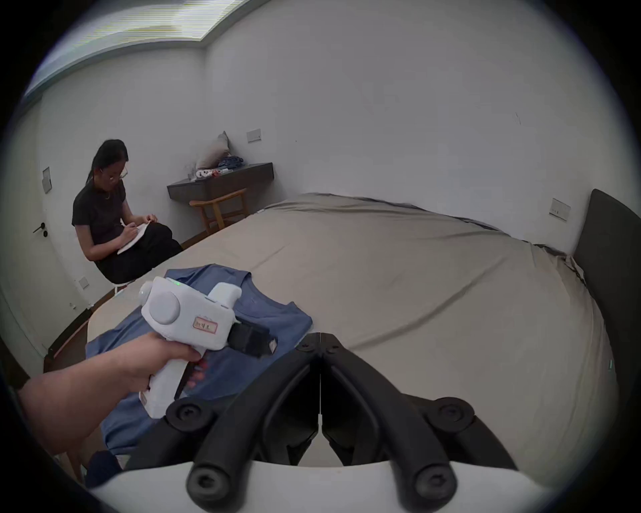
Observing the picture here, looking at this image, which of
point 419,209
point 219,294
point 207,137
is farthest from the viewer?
point 207,137

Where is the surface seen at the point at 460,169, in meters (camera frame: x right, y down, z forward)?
(0.723, -0.455, 0.740)

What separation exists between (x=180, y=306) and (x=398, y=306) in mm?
416

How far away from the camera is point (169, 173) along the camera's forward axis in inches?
52.99

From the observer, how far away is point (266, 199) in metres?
1.582

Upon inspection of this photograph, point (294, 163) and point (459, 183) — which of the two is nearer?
point (459, 183)

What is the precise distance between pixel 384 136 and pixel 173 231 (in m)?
2.033

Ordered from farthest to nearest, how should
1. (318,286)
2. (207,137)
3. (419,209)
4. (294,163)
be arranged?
(207,137)
(294,163)
(419,209)
(318,286)

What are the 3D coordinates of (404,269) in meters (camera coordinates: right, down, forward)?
(0.249, 0.035, 0.526)

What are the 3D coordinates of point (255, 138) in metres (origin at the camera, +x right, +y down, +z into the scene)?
(-0.527, -0.970, 1.303)

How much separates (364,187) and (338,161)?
0.753ft

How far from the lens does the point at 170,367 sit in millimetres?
163

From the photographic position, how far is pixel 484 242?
64.4 cm

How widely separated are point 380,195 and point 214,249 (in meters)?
0.937

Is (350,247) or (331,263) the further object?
(350,247)

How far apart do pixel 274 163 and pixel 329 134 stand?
1.712ft

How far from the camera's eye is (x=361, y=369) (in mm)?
72

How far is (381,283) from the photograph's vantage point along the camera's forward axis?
18.95 inches

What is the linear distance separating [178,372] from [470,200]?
125.1 centimetres

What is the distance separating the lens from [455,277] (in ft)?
1.553

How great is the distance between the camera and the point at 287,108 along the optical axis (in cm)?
103.9

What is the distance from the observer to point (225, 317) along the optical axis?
21.7 centimetres

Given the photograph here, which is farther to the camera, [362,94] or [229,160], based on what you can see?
[229,160]
